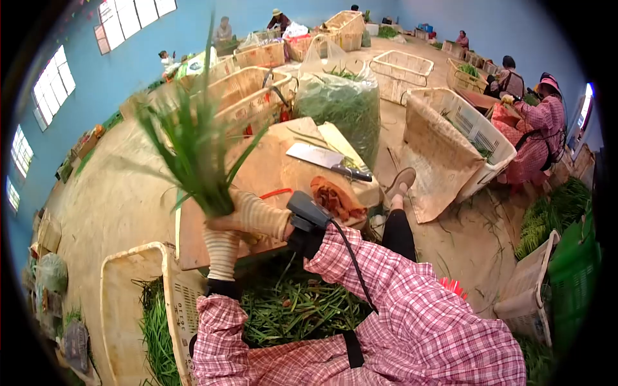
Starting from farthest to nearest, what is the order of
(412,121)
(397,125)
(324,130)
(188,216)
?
(397,125) > (412,121) > (324,130) > (188,216)

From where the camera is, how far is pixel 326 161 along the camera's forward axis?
0.605 metres

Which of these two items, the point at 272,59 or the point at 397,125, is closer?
the point at 397,125

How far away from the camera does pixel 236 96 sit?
43.63 inches

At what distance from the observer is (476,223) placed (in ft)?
2.747

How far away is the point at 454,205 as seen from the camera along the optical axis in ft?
2.951

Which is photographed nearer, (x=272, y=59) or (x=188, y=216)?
(x=188, y=216)

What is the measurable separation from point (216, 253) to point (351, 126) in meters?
0.754

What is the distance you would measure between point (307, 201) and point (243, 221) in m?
0.107

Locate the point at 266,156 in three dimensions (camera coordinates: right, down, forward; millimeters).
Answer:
(-138, -141, 650)

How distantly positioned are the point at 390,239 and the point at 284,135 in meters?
0.598

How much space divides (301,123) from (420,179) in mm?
749

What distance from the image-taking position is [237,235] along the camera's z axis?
0.344 m

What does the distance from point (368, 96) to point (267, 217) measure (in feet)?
2.467

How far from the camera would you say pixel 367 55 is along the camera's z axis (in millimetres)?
2810

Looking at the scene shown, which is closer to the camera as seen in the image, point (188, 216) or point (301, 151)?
point (188, 216)

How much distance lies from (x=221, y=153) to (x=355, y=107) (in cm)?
68.8

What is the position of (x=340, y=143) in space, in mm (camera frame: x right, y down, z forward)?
(115, -193, 674)

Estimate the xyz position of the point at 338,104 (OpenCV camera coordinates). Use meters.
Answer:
(0.132, -0.405, 0.784)

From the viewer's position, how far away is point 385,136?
125.2cm

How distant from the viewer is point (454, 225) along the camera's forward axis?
0.848m

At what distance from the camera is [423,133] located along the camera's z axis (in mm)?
930

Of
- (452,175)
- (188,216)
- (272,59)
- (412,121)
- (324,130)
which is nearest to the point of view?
(188,216)
